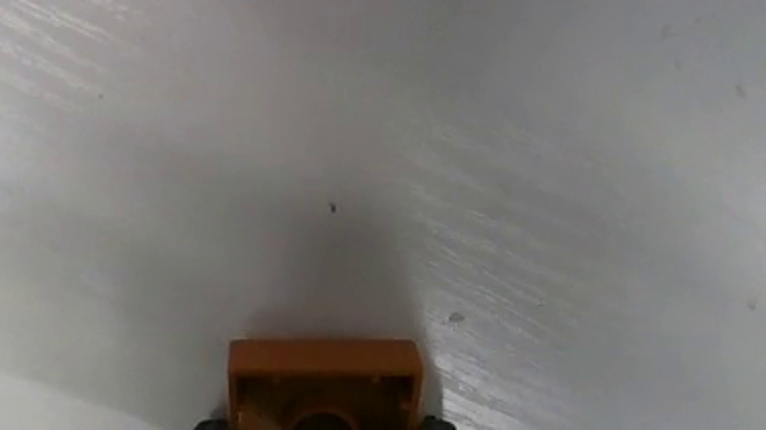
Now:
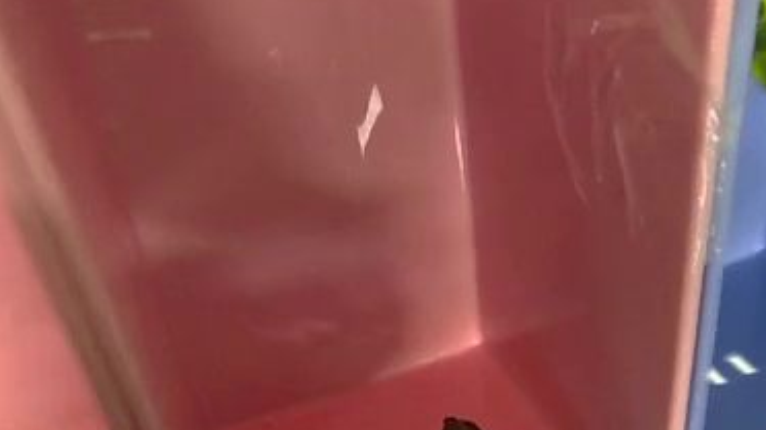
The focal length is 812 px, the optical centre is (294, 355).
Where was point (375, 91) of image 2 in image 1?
out of view
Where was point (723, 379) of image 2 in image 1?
out of view
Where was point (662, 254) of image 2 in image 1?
out of view
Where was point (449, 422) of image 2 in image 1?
on the gripper
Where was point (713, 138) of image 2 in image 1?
out of view
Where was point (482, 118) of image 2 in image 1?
out of view
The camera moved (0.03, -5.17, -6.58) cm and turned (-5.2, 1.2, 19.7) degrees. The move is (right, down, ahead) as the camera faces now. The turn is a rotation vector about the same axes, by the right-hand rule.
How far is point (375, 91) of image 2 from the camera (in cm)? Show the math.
Same point in image 1: out of view, so can't triangulate
Depth ≈ 14.9 cm
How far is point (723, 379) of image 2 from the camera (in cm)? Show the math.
Same point in image 1: out of view, so can't triangulate
Depth ≈ 18.4 cm
